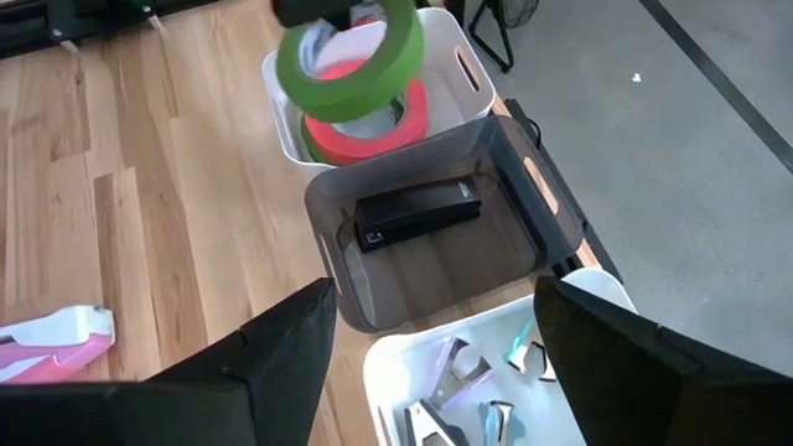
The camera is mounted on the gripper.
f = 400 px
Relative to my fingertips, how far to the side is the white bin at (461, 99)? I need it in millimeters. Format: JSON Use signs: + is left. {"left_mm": -51}
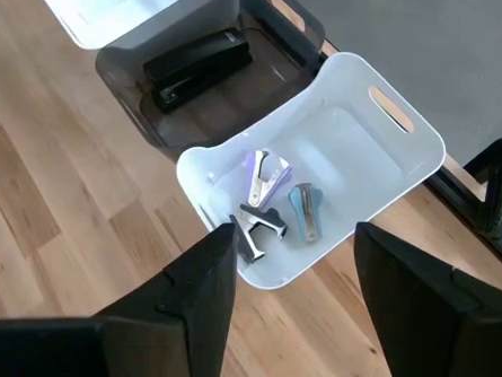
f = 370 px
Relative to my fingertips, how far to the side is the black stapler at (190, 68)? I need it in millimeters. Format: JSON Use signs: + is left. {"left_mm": 91}
